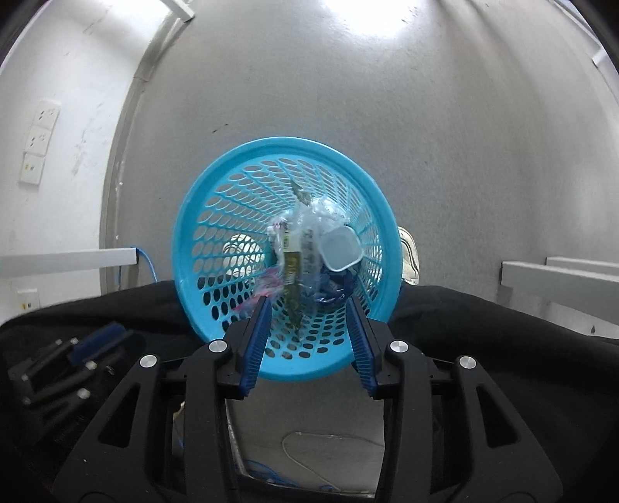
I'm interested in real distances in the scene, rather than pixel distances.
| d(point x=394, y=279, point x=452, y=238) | 29.9 cm |
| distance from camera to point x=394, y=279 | 21.4 cm |
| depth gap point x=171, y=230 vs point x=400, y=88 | 14.2 cm |
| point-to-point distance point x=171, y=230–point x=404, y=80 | 71.5 cm |
